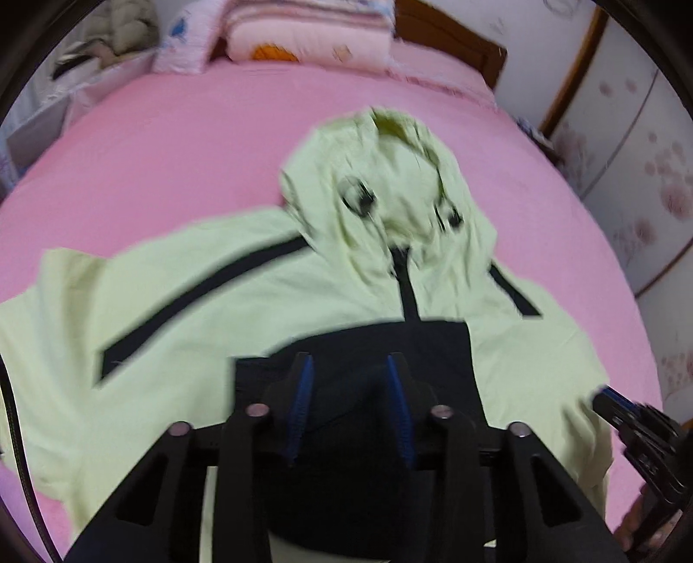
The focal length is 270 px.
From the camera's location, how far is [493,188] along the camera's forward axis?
1.274 ft

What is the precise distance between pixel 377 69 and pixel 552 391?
107.2cm

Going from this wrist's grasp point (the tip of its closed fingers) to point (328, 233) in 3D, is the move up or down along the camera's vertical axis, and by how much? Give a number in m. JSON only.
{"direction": "up", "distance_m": 0.084}

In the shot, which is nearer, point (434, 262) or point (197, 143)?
point (434, 262)

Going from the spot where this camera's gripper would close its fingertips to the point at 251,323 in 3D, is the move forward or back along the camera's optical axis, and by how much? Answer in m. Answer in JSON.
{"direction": "forward", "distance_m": 0.034}

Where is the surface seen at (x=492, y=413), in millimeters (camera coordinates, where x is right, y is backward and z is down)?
(113, -169, 91)

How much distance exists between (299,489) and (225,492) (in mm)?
80

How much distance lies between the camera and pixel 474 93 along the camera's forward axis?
0.884 meters

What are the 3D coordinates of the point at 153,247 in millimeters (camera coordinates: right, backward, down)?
(-155, -173, -38)

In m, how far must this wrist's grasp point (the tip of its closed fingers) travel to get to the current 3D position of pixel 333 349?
0.031

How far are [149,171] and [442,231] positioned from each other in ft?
1.182

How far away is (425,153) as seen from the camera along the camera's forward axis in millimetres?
287

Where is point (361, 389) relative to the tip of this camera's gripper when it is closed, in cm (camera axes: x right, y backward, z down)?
(0.9, -1.3, 1.9)

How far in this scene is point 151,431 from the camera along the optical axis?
0.109 m

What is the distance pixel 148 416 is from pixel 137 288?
93 mm

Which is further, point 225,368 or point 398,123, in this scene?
point 398,123

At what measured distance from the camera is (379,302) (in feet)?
0.655

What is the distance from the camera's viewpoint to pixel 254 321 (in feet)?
0.545

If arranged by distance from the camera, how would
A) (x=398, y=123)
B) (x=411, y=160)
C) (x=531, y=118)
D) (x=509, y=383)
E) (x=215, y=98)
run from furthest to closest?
(x=531, y=118) → (x=215, y=98) → (x=398, y=123) → (x=411, y=160) → (x=509, y=383)

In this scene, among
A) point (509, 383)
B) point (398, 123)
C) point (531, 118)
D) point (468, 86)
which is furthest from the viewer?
point (531, 118)

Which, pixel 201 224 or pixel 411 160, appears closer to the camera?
pixel 201 224

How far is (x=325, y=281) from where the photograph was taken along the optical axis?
194mm

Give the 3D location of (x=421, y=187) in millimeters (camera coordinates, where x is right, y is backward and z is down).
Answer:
(77, -248, -108)

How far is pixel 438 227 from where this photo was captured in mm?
239

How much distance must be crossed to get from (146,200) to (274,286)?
0.673ft

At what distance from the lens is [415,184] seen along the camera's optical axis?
248 millimetres

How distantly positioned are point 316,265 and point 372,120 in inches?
9.14
